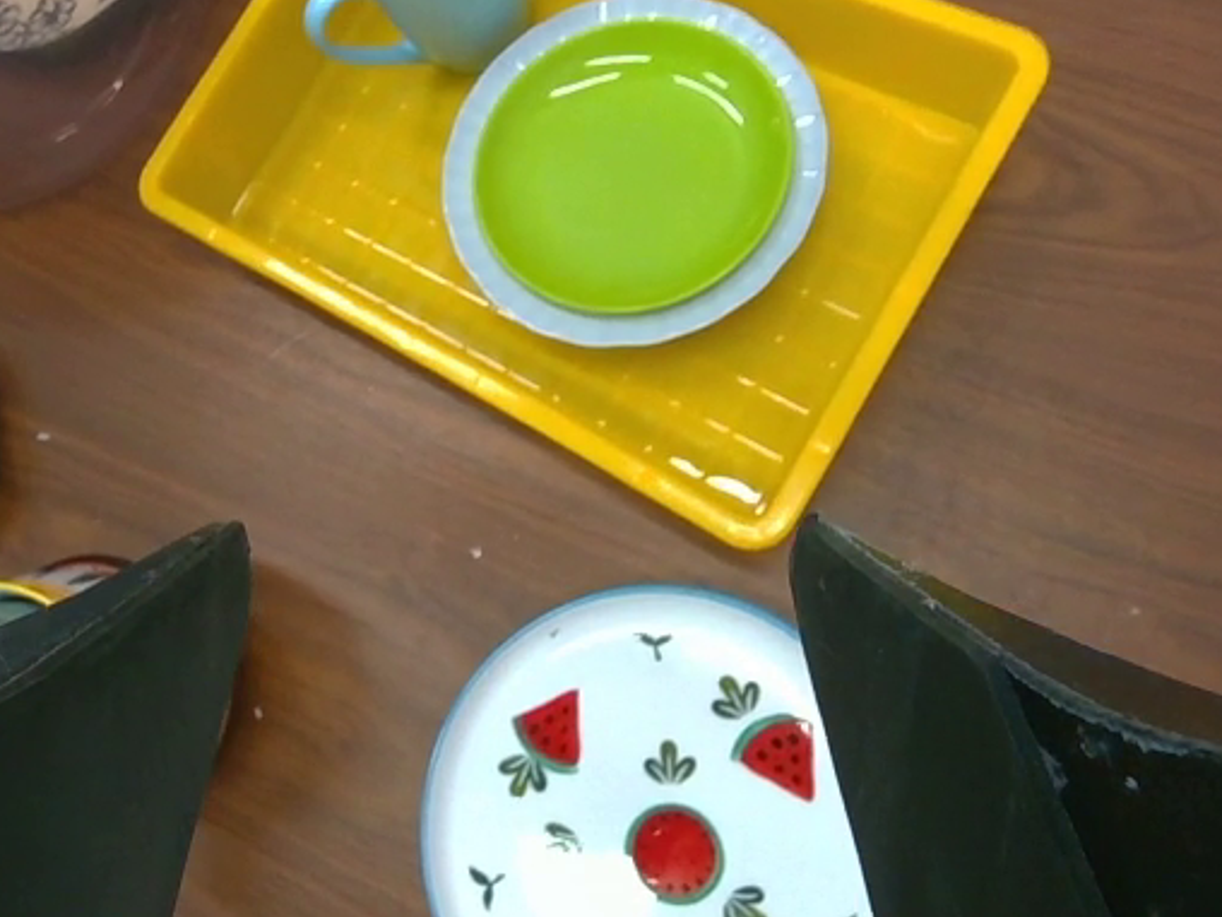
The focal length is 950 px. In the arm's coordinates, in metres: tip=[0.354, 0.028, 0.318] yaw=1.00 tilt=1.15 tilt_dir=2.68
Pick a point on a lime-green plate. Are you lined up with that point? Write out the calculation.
Lime-green plate: at (638, 152)
Going straight down, the gripper lands at: (686, 626)
Error right in the picture ~ -0.011 m
Error up in the picture ~ 0.220 m
Picture right, in the arm's axes = (cos(yaw), sin(yaw)) = (cos(1.00), sin(1.00)) = (0.540, 0.841)
Picture up, in the arm's axes = (-sin(yaw), cos(yaw)) = (-0.841, 0.540)
Move = error right * picture right + error up * picture up = -0.011 * (0.540, 0.841) + 0.220 * (-0.841, 0.540) = (-0.191, 0.110) m
New position = tip + move = (0.354, 0.028) + (-0.191, 0.110) = (0.163, 0.138) m
Length of the move = sqrt((-0.191)**2 + 0.110**2) = 0.220 m
Lined up (within 0.02 m)? 0.220 >= 0.02, so no
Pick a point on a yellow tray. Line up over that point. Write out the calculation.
Yellow tray: at (301, 160)
Going straight down, the gripper lands at: (686, 626)
Error right in the picture ~ -0.206 m
Error up in the picture ~ 0.263 m
Picture right, in the arm's axes = (cos(yaw), sin(yaw)) = (cos(1.00), sin(1.00)) = (0.540, 0.841)
Picture up, in the arm's axes = (-sin(yaw), cos(yaw)) = (-0.841, 0.540)
Move = error right * picture right + error up * picture up = -0.206 * (0.540, 0.841) + 0.263 * (-0.841, 0.540) = (-0.332, -0.031) m
New position = tip + move = (0.354, 0.028) + (-0.332, -0.031) = (0.022, -0.003) m
Length of the move = sqrt((-0.332)**2 + (-0.031)**2) = 0.333 m
Lined up before moving (within 0.02 m)? 0.333 >= 0.02, so no
